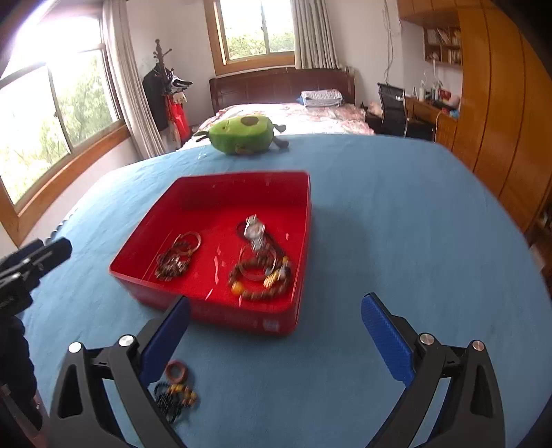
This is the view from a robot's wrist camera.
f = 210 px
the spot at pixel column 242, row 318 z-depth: 19 cm
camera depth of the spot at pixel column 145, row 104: 149 cm
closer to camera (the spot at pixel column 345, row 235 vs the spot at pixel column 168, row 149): the spot at pixel column 345, row 235
